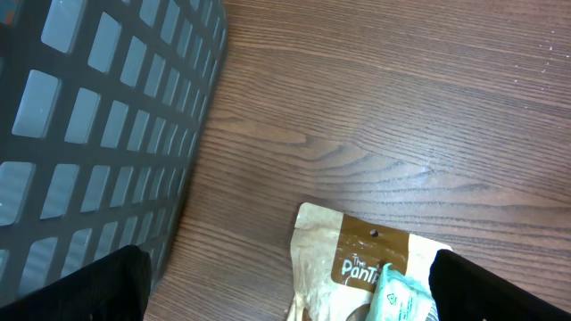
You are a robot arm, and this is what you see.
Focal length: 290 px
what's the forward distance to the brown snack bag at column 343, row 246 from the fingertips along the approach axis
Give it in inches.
approximately 5.6 in
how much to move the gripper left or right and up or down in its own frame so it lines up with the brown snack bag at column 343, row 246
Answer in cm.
right by 5.6 cm, down by 12.2 cm
